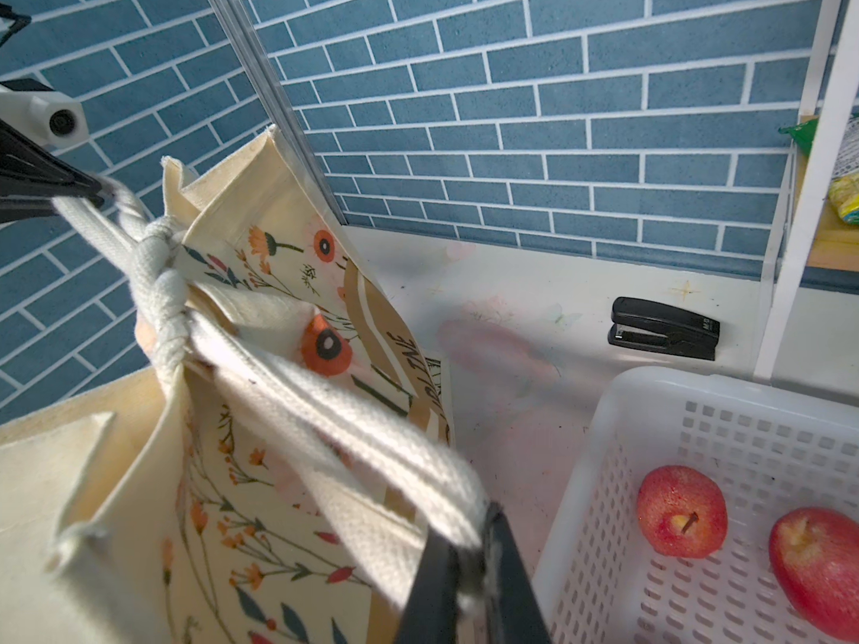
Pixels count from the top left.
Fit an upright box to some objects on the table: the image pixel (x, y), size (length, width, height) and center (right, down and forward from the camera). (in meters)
1. black stapler: [654, 327]; [0.101, 0.027, 0.047]; [0.239, 0.007, 0.398] m

